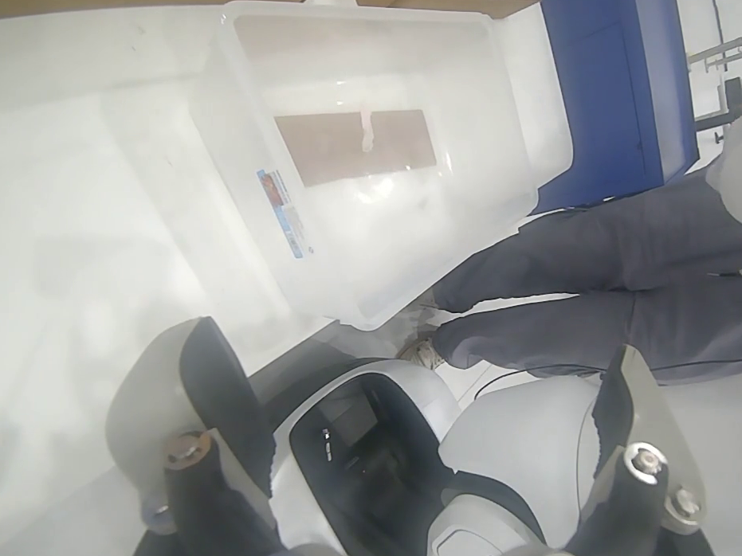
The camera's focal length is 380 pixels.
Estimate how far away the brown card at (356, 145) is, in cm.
36.3
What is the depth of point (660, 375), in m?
0.720
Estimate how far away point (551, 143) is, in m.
0.690
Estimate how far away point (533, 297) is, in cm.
102.9
